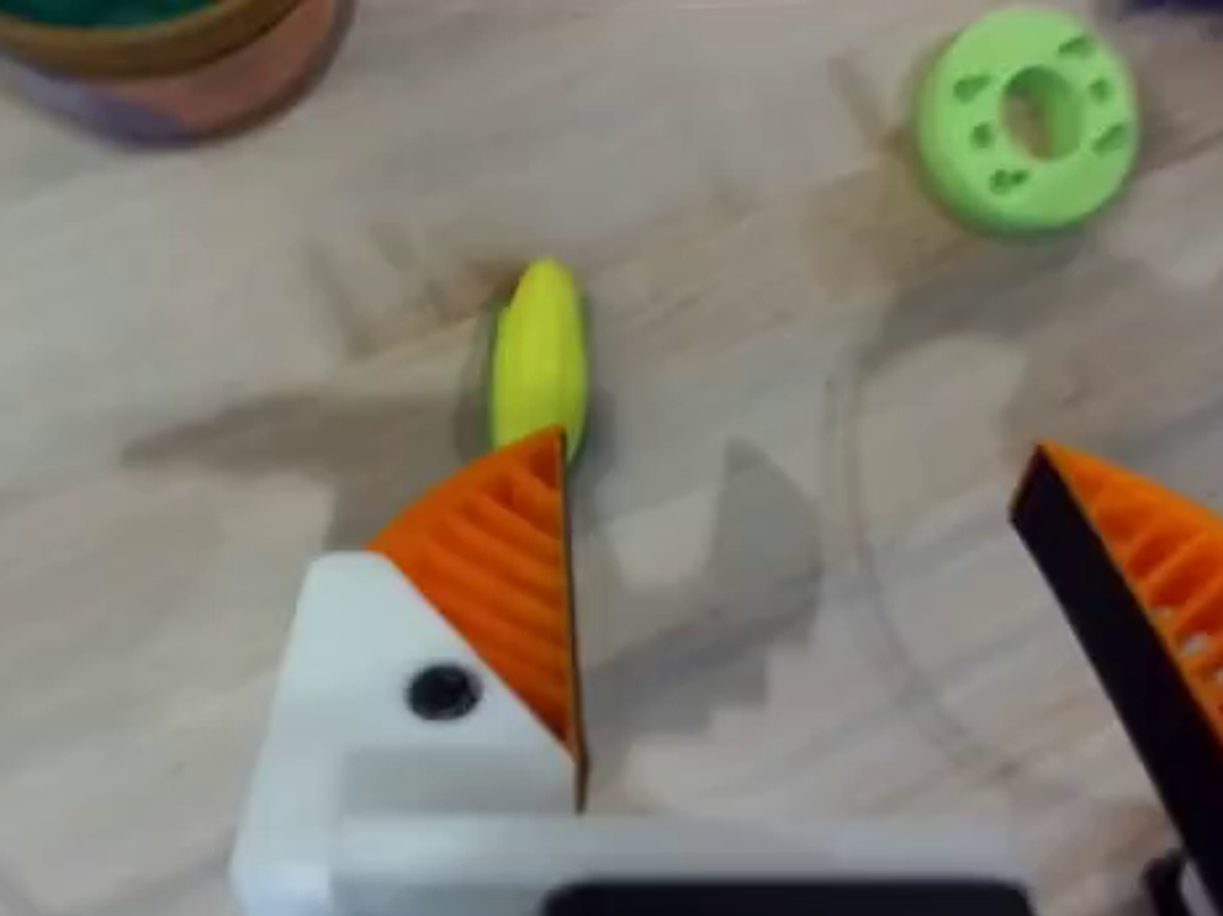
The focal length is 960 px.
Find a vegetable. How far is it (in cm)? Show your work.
Location: (541, 358)
Edges: (488, 360), (588, 360)
Size in pixels = 588 - 488 = 100 px
Real size ≈ 3.6 cm
Depth = focal length × real size / size in pixels = 960 × 3.6 / 100 = 34.6 cm
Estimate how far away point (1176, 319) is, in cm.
43.0
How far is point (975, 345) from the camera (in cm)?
40.8
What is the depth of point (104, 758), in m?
0.319
